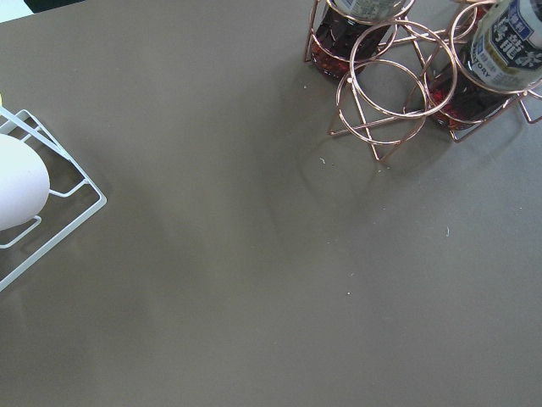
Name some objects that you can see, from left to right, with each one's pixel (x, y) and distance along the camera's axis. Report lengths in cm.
white cup: [24, 181]; 28.7 cm
white wire rack: [24, 121]; 41.0 cm
copper wire rack: [356, 114]; 42.7 cm

